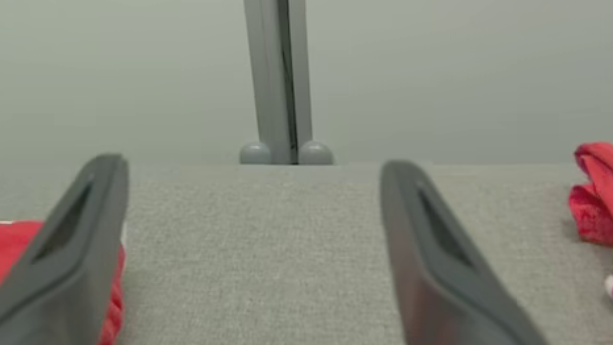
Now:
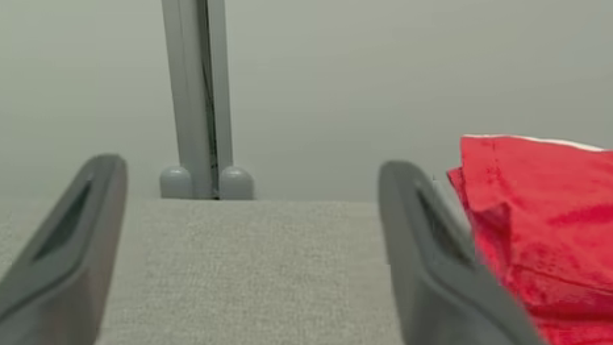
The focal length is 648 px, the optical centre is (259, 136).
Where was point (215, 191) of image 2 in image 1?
[296, 162]
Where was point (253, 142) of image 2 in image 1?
[332, 116]
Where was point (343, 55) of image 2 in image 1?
[425, 25]
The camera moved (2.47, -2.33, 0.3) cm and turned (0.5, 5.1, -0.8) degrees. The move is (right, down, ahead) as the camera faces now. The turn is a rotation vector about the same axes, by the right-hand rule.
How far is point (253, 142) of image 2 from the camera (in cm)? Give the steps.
Match in image 1: (332, 116)
Lens distortion: small
Corrected for the turn = (332, 116) rotated by (-0.5, -5.1, 0.8) degrees = (274, 122)
Parallax in x = 274 - 253 = 21 px
Pixels from centre = 274 - 259 = 15 px
Depth = (focal length * move right - pixels from centre * move ahead) / parallax = (648 * 2.47 - 15 * 0.3) / 21 = (1600.56 - 4.5) / 21 = 1596.06 / 21 = 76.0 cm
